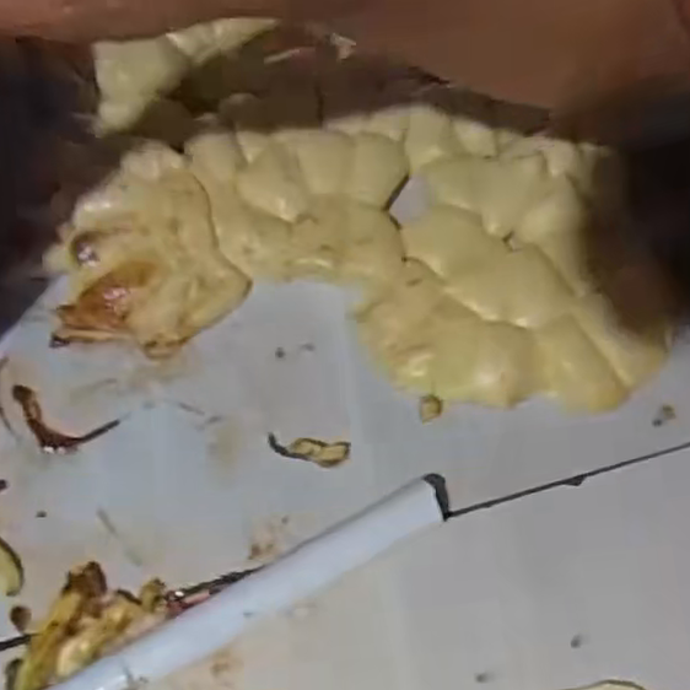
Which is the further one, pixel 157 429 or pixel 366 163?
pixel 366 163

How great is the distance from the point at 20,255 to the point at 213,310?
0.125 meters

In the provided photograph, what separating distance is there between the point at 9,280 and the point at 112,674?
25.0cm

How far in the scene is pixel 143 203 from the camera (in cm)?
49.3

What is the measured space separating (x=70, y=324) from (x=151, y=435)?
0.086 meters

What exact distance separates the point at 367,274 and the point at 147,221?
5.41 inches

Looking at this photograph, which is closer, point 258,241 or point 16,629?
point 16,629

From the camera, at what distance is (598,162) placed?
19.76 inches

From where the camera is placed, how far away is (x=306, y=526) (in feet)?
1.382

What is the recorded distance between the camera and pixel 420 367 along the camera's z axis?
444 mm

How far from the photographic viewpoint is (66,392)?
463mm

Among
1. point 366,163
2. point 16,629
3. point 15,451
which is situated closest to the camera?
point 16,629

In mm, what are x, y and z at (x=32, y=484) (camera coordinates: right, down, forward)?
(-170, 77, 437)

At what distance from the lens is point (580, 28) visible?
36.9cm

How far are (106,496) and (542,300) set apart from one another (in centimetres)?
27.0

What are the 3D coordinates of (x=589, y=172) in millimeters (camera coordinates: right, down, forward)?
(155, -108, 501)

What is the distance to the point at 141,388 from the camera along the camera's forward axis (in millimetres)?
462

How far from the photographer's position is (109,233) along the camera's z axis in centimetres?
48.4

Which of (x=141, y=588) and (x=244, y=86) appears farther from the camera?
(x=244, y=86)

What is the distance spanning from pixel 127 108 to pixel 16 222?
0.102 m

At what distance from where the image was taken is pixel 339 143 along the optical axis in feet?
1.683

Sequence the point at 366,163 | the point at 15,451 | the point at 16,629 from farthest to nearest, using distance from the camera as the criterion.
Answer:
the point at 366,163 > the point at 15,451 > the point at 16,629

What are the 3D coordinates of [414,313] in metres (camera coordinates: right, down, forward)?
(0.040, -0.018, 0.454)
